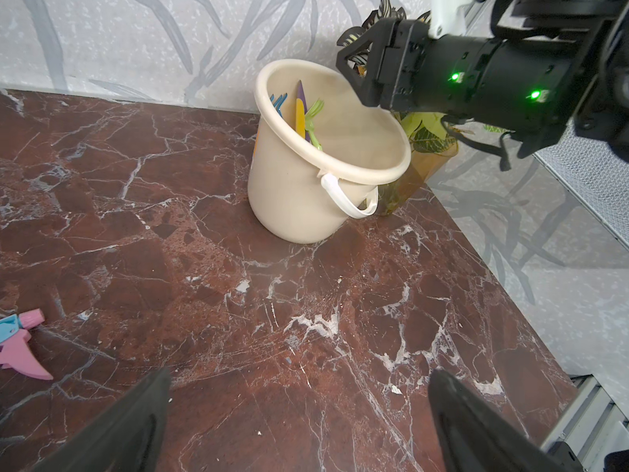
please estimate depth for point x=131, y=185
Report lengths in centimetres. That's 36.3cm.
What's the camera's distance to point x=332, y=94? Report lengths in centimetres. Roughly 41.9cm.
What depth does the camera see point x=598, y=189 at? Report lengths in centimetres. About 49.2cm from the camera.
